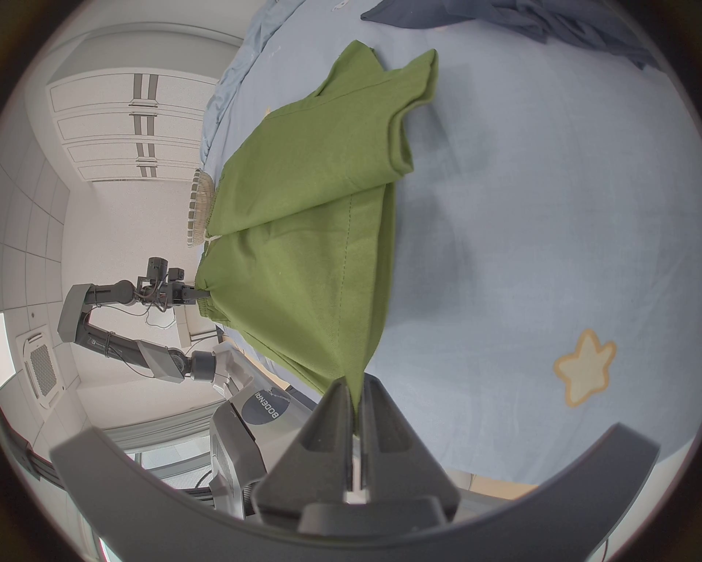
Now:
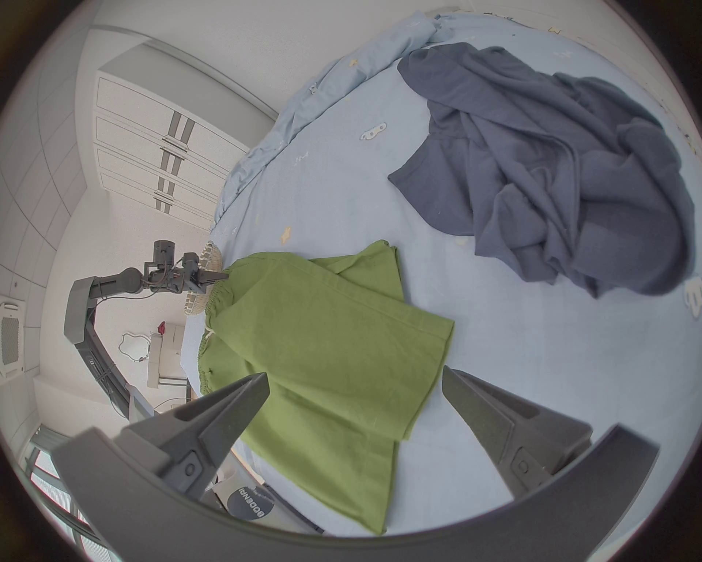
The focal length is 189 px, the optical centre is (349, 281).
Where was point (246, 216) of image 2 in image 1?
[228, 132]
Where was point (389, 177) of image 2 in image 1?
[363, 16]
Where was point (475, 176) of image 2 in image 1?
out of view
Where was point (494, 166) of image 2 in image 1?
out of view
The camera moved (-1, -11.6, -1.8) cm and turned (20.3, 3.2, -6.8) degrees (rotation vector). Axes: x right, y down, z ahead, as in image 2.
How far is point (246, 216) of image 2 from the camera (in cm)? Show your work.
Same point in image 1: (228, 132)
Lens distortion: too large to triangulate
Depth by eye ≈ 57.3 cm
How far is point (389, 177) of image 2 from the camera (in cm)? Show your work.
Same point in image 1: (363, 16)
Lens distortion: too large to triangulate
Depth by eye ≈ 20.4 cm
